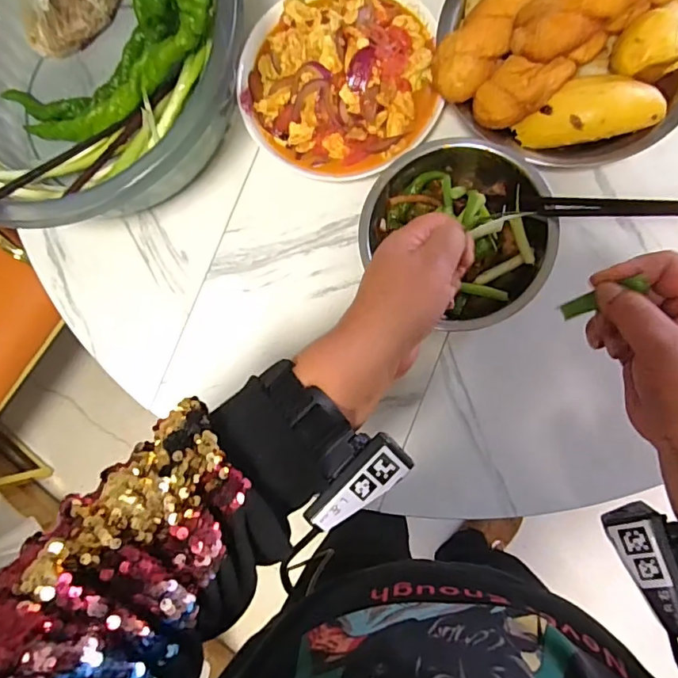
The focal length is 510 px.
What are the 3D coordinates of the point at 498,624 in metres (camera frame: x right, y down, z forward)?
(0.086, 0.154, 0.272)

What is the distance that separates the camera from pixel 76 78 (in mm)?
579

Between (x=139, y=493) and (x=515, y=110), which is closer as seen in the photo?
(x=139, y=493)

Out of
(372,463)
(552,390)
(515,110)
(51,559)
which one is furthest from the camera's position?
(552,390)

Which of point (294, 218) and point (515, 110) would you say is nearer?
point (515, 110)

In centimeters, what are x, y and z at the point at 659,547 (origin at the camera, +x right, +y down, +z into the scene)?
(18.3, 11.9, 28.4)

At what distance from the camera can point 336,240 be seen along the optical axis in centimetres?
51.7

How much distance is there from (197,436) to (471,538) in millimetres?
1009

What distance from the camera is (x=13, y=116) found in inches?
22.57

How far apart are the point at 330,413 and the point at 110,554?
128mm

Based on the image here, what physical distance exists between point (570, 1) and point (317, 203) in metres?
0.272

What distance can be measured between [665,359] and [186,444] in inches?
10.26

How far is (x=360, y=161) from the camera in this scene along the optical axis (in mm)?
498

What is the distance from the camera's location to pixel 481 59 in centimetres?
43.4

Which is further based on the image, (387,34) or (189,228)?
(189,228)

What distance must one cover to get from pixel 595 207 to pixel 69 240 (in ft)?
1.687

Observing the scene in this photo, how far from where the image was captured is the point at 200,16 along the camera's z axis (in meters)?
0.432

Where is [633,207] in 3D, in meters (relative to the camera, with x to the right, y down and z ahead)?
(0.225, -0.100, 0.384)

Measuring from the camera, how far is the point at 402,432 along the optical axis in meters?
0.484

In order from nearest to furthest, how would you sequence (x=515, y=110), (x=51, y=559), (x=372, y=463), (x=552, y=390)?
(x=51, y=559), (x=372, y=463), (x=515, y=110), (x=552, y=390)

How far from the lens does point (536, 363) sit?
1.548 feet

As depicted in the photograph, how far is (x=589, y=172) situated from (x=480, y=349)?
198mm

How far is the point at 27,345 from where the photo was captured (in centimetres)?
102.5
